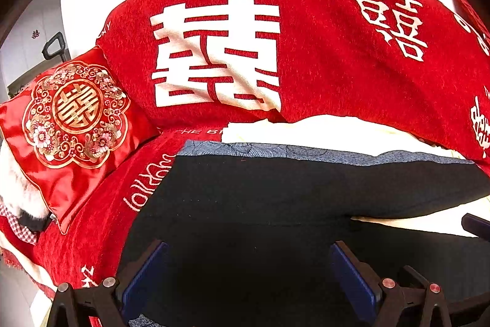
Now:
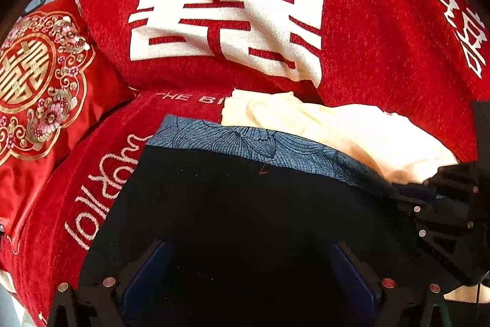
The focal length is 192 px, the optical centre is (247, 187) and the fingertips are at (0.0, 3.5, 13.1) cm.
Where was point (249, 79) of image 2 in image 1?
[237, 114]
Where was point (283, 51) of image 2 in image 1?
[254, 92]
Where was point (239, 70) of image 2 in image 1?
[230, 109]
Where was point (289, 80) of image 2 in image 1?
[262, 111]
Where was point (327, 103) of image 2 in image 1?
[289, 120]
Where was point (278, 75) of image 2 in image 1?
[255, 109]
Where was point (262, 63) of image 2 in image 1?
[243, 103]
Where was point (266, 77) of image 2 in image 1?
[248, 111]
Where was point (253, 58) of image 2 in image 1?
[237, 100]
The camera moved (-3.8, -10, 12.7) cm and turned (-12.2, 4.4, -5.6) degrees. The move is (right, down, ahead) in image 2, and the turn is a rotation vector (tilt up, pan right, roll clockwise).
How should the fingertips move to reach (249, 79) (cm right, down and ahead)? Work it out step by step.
In image 1: (237, 114)
Lens distortion: too large to triangulate
Depth ≈ 28.1 cm
Right of the camera ≈ 0.3 cm
Down from the camera ≈ -17.8 cm
From the fingertips = (right, down, depth) − fingertips = (0.3, -17.8, 28.1) − (0.0, 3.5, 13.1) = (0.3, -21.3, 15.0) cm
Would the fingertips close on that exact spot? no
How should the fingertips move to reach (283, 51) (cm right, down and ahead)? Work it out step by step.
In image 1: (254, 92)
Lens distortion: too large to triangulate
Depth ≈ 21.8 cm
Right of the camera ≈ 5.1 cm
Down from the camera ≈ -19.1 cm
From the fingertips = (right, down, depth) − fingertips = (5.1, -19.1, 21.8) − (0.0, 3.5, 13.1) = (5.1, -22.6, 8.7) cm
Would the fingertips close on that exact spot? no
